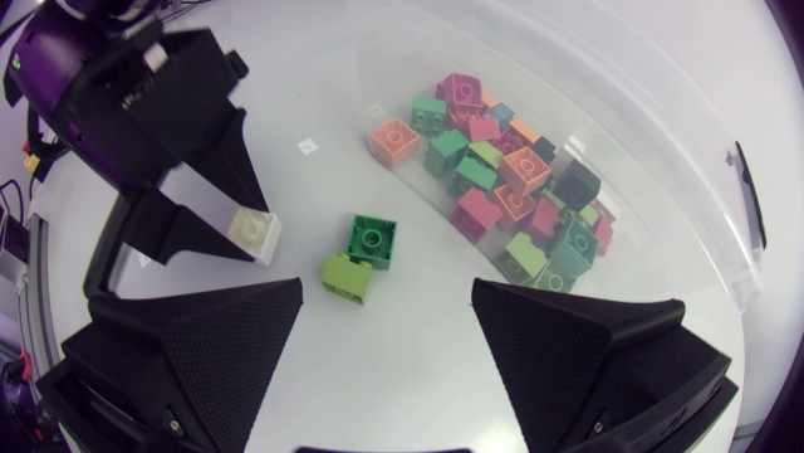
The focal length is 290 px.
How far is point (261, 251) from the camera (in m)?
0.173
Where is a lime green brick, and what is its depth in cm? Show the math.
Pixel: (344, 276)
Endpoints: (322, 267), (368, 285)
Apparent size = √((368 - 322)² + (285 - 267)²) = 49 px
True size ≈ 3.1 cm
Distance from the camera = focal length × true size / apparent size = 290 × 3.1 / 49 = 18.3 cm
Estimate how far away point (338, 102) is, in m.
0.297
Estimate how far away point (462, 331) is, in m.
0.193
